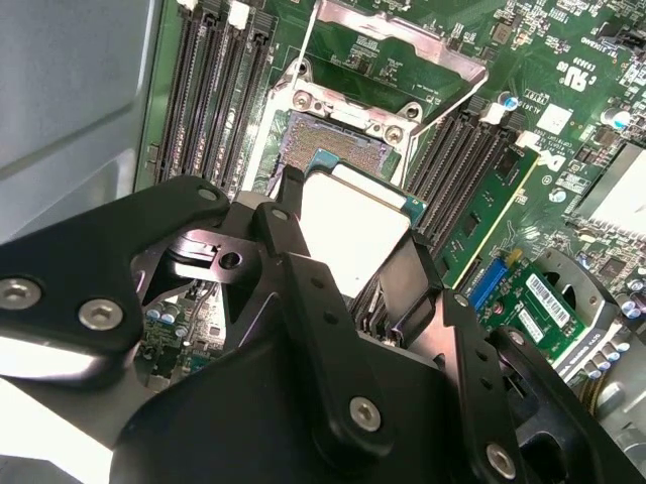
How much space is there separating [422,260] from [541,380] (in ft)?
0.168

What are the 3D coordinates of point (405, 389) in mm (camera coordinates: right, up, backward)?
(18, -32, -84)

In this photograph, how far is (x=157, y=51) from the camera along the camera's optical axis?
6.82 inches

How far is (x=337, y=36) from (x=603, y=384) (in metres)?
0.281

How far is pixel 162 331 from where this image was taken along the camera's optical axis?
0.846ft

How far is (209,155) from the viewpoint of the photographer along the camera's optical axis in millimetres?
198

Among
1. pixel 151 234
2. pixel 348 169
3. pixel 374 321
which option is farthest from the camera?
pixel 374 321

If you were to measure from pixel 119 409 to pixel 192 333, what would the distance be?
207 millimetres

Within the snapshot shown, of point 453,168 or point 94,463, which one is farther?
point 453,168

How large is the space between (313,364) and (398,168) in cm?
14.9

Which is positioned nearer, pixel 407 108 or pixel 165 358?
pixel 407 108

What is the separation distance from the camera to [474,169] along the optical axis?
19.9 centimetres

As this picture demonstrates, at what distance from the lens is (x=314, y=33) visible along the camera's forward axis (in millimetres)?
172

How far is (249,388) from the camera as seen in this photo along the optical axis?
0.069 metres

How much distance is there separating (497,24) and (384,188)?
92mm

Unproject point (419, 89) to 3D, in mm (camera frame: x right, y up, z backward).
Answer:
(45, 69, -184)

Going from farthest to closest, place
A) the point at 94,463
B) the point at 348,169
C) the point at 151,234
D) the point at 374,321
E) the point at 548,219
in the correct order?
the point at 374,321 → the point at 548,219 → the point at 348,169 → the point at 151,234 → the point at 94,463

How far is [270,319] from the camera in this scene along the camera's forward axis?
0.301 ft

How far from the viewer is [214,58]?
0.571 ft

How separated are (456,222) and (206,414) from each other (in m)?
0.179

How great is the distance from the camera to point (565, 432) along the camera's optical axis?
0.096 metres

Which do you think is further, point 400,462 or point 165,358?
point 165,358

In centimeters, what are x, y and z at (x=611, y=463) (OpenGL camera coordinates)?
(6.5, -5.0, -8.9)
